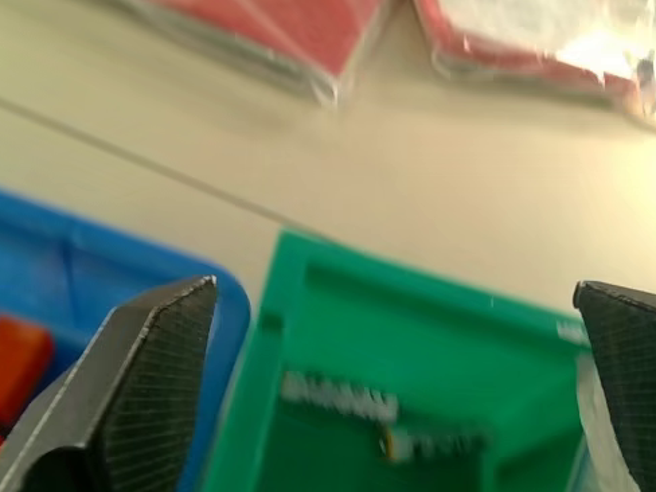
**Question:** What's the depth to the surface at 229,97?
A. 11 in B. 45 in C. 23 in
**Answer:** A

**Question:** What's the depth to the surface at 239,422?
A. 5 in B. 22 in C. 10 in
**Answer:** A

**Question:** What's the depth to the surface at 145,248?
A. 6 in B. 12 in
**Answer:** A

